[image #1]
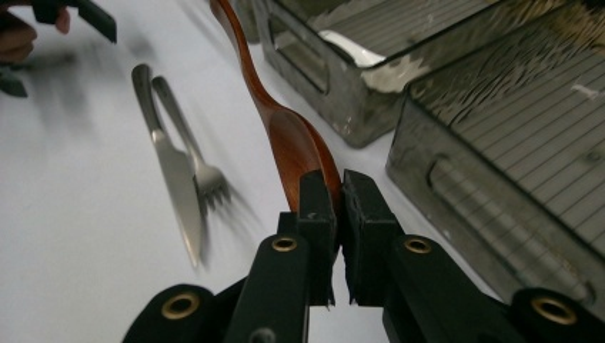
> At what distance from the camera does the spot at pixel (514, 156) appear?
22.2 cm from the camera.
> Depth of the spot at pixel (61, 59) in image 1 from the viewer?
It's about 34.4 cm away.
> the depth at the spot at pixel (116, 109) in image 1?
The depth is 29.0 cm.
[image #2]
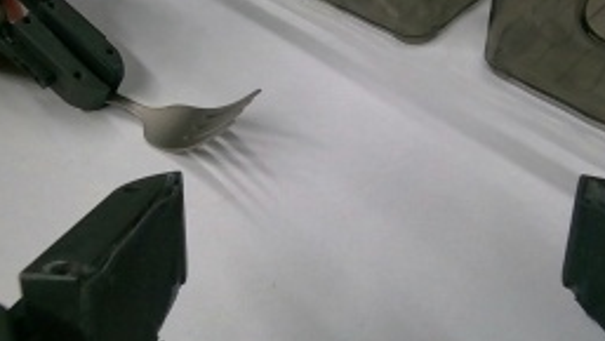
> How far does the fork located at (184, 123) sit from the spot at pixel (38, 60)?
~6.2 cm
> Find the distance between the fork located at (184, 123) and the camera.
The fork located at (184, 123) sits about 20.1 cm away.
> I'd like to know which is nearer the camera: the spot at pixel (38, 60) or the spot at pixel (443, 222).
The spot at pixel (443, 222).
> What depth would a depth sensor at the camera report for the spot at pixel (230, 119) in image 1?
26.9 cm or so.
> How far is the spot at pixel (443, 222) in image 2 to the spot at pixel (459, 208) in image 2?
They're about 0.7 cm apart.
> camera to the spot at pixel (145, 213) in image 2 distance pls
That's 7.7 cm.
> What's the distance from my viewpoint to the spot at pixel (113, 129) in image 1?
It's roughly 27.5 cm from the lens.
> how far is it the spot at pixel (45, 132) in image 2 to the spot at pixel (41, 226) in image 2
I get 5.0 cm.
